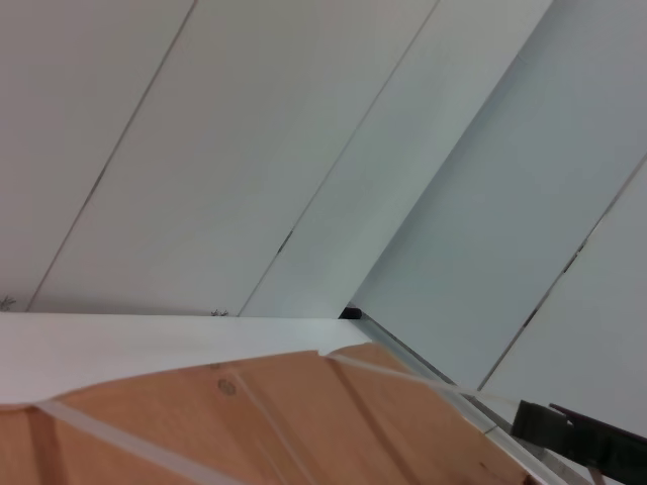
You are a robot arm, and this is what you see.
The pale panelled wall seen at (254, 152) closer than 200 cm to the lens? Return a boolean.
true
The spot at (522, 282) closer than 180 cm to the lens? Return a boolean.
true
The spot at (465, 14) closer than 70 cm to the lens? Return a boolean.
false
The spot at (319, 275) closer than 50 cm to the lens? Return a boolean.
false
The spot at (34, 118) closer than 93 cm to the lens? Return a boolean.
true
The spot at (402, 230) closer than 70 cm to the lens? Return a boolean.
false
